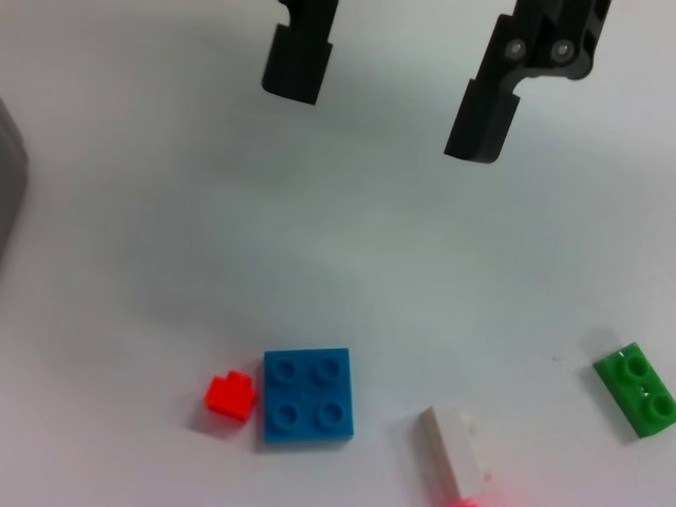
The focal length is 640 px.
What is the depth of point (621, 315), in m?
0.256
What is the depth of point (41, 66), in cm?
28.2
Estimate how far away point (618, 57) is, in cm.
30.5
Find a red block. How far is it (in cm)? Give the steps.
Location: (230, 395)
Opposite edges: (210, 386), (253, 401)
Apparent span = sqrt((253 - 210)**2 + (401 - 386)**2) = 46 px
True span ~ 1.6 cm
Depth = focal length * true span / apparent span = 640 * 1.6 / 46 = 22.3 cm
